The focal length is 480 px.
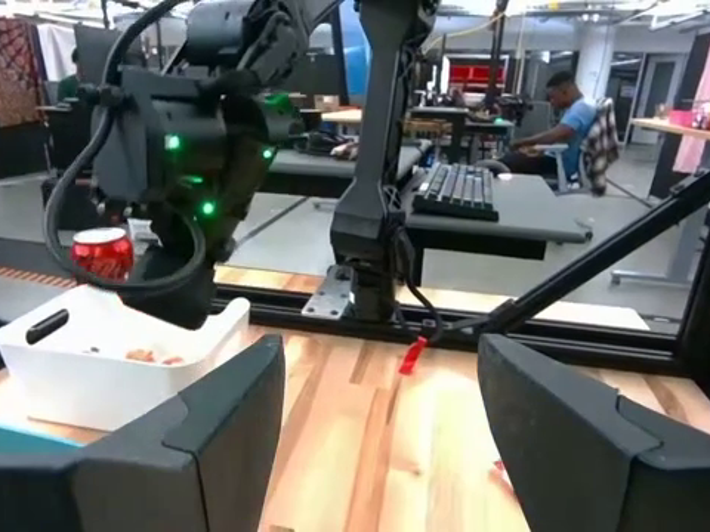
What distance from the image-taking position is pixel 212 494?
63mm

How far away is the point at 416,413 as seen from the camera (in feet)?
1.477

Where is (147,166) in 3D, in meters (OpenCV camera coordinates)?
(-0.120, -0.058, 0.272)

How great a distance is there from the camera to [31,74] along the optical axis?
4511 mm

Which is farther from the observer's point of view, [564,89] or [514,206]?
[564,89]

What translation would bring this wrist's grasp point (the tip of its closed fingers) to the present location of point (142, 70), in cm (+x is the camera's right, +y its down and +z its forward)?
(-12.8, -13.2, 16.0)

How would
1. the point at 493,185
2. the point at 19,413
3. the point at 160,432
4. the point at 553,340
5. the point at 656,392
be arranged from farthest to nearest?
1. the point at 493,185
2. the point at 553,340
3. the point at 656,392
4. the point at 19,413
5. the point at 160,432

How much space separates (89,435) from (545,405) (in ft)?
1.416

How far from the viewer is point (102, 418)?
0.399 metres

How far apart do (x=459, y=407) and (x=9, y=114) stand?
535.0 cm

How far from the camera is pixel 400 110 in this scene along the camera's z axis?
1.615 feet

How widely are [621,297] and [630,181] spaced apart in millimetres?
1708

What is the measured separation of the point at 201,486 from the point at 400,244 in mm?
486

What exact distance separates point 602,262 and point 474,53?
10.002ft

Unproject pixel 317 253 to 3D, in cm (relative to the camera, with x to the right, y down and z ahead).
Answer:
(-24.9, -8.2, 315.4)

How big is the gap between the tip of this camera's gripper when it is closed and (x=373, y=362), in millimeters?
432

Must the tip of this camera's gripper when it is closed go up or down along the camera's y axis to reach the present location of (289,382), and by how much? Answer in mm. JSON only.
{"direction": "down", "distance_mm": 99}

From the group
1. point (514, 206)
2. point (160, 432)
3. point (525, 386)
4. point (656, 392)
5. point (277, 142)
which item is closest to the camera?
point (160, 432)

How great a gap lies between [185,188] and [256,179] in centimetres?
5.6

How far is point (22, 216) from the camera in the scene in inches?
149.07

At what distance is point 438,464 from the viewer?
38.9 cm

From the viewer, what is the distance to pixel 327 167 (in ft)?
2.971

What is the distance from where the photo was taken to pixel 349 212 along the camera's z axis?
52.1 cm

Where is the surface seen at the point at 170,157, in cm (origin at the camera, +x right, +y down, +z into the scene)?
(-10.8, -6.4, 27.7)

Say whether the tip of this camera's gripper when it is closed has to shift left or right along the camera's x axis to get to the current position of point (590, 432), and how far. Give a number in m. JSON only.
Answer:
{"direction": "right", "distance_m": 0.026}

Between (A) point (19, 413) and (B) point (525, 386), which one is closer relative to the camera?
(B) point (525, 386)

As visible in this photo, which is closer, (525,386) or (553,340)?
(525,386)
